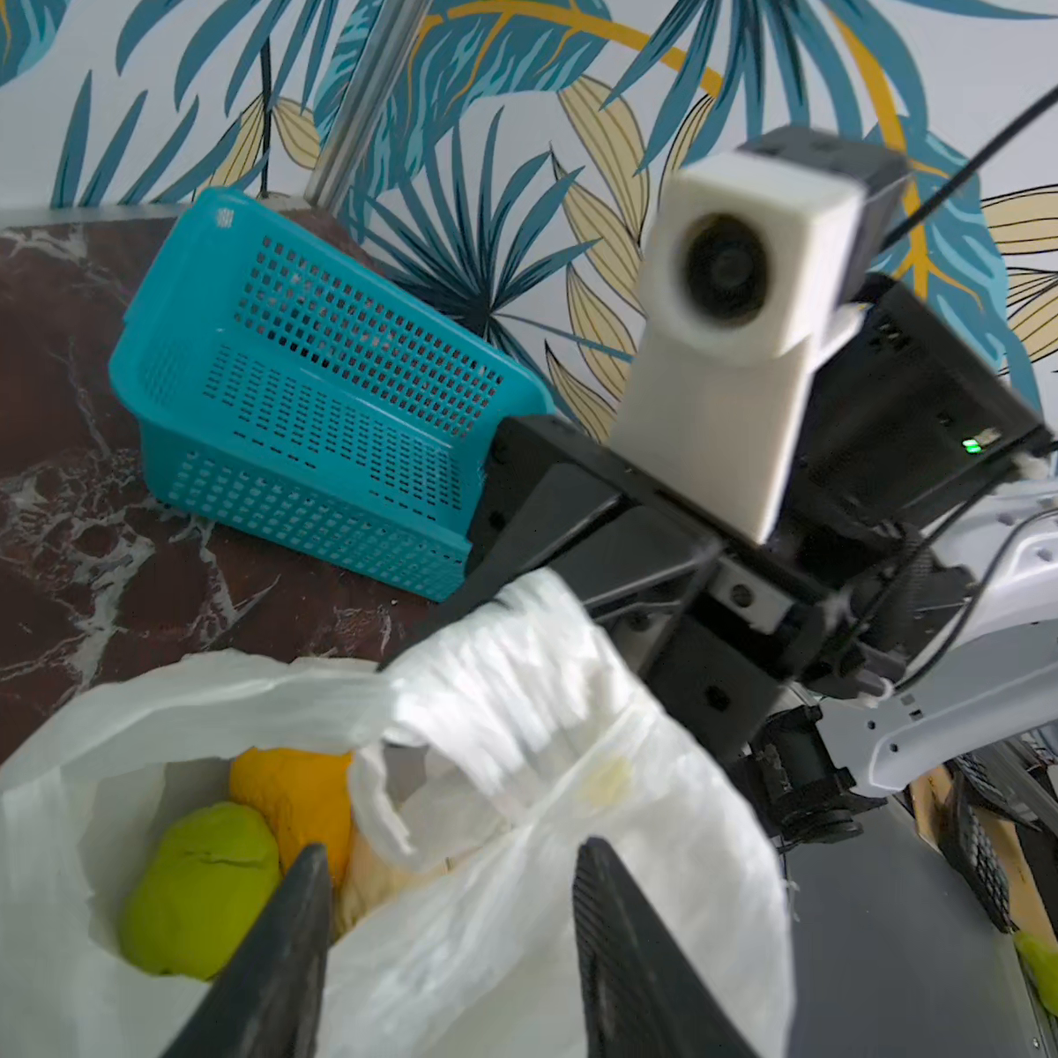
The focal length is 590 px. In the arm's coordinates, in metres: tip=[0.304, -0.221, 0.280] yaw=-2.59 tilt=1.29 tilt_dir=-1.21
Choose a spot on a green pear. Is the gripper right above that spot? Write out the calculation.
Green pear: at (204, 888)
Where the gripper would land: (109, 1032)
Error right in the picture ≈ 0.008 m
Error up in the picture ≈ 0.038 m
Picture right, in the arm's axes = (cos(yaw), sin(yaw)) = (cos(-2.59), sin(-2.59)) = (-0.852, -0.524)
Picture up, in the arm's axes = (-sin(yaw), cos(yaw)) = (0.524, -0.852)
Move = error right * picture right + error up * picture up = 0.008 * (-0.852, -0.524) + 0.038 * (0.524, -0.852) = (0.013, -0.037) m
Goal = tip + move = (0.304, -0.221) + (0.013, -0.037) = (0.317, -0.258) m
Distance to move = sqrt(0.013^2 + (-0.037)^2) = 0.039 m
Lined up (within 0.02 m)? 0.039 >= 0.02, so no
